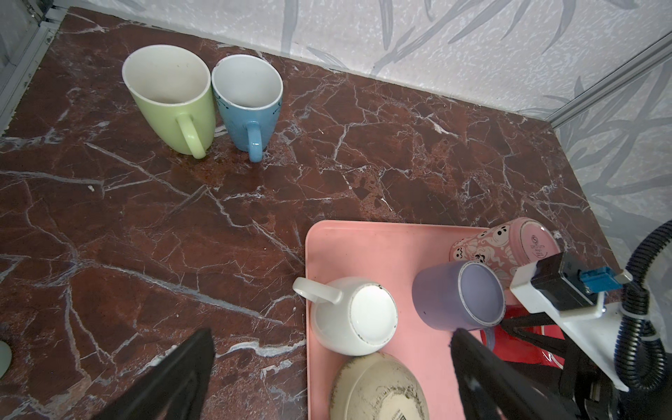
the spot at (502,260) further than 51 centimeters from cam no
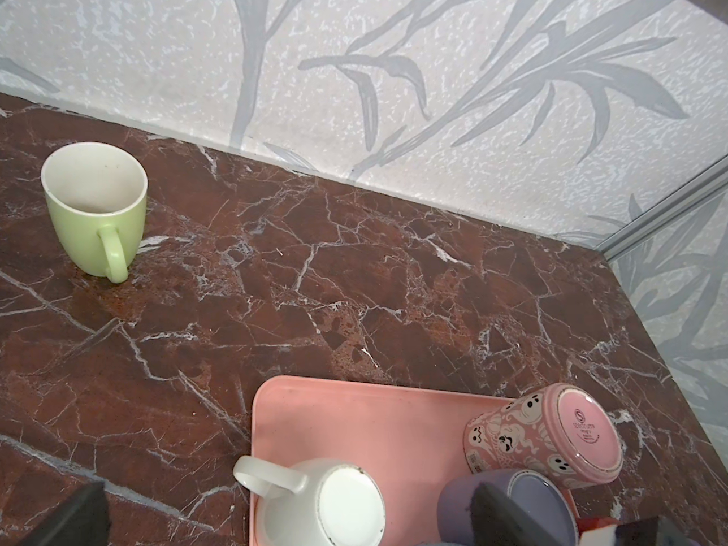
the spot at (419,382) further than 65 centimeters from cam no
